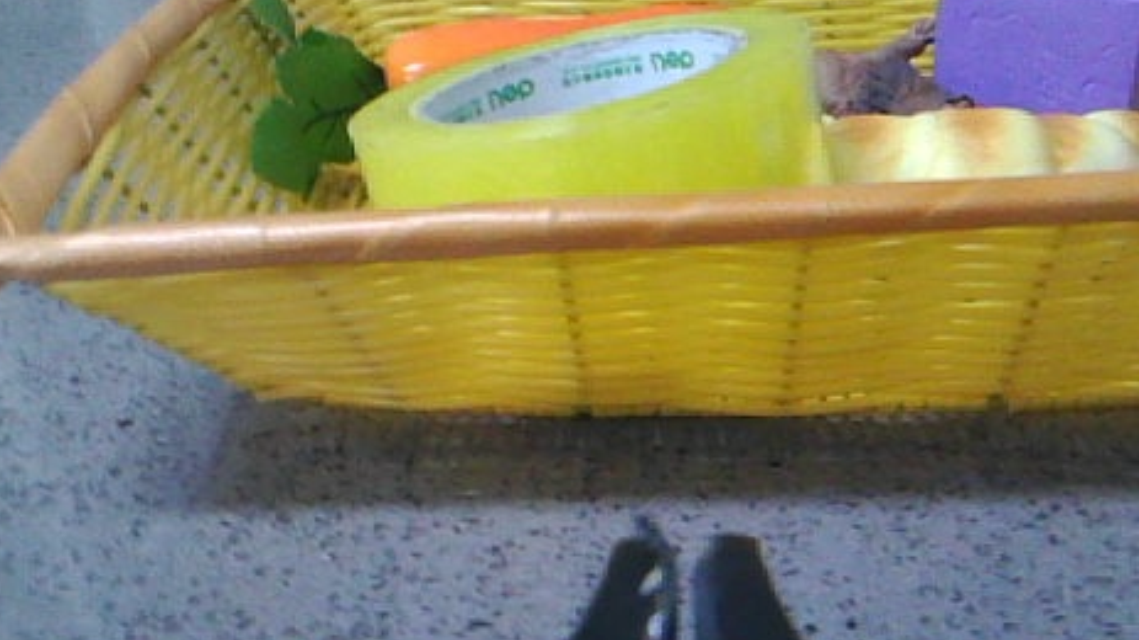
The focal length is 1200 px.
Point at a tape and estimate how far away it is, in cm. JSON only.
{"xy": [591, 112], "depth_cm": 24.8}
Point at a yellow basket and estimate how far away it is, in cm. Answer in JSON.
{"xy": [618, 306], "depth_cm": 23.1}
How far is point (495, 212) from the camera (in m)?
0.208
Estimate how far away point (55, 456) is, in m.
0.267
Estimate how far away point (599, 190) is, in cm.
24.4
